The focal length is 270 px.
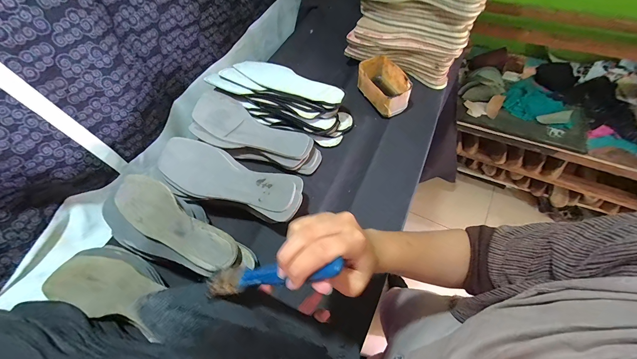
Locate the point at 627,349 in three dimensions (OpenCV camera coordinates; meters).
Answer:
(0.196, 0.108, 0.171)

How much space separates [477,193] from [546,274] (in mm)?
1411

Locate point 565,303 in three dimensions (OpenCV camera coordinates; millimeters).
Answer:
(196, 98, 215)

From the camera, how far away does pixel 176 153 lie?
482mm

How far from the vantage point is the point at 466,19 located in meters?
0.532

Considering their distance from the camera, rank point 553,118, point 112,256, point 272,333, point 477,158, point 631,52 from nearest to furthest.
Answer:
point 272,333 < point 112,256 < point 631,52 < point 553,118 < point 477,158

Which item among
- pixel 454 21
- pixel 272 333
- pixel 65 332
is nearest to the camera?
pixel 272 333

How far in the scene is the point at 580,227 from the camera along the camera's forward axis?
24.4cm

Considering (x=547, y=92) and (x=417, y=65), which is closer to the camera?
(x=417, y=65)

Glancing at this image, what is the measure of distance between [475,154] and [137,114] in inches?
46.36

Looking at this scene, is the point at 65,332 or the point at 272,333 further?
the point at 65,332

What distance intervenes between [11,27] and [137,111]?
0.720ft

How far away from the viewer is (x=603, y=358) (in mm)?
179

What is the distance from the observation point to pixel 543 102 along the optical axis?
3.006ft

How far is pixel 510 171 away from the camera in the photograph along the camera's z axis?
1.125m

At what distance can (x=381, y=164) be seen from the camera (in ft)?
1.956

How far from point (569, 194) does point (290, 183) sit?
128.5 centimetres

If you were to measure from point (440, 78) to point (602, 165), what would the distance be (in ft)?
2.220

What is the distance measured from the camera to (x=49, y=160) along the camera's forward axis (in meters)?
0.489

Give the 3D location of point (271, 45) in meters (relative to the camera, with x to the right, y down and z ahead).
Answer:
(-0.176, -0.497, 1.008)

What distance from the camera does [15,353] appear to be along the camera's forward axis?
30.4cm

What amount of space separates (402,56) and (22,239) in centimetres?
87.8

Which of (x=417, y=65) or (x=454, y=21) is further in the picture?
(x=417, y=65)
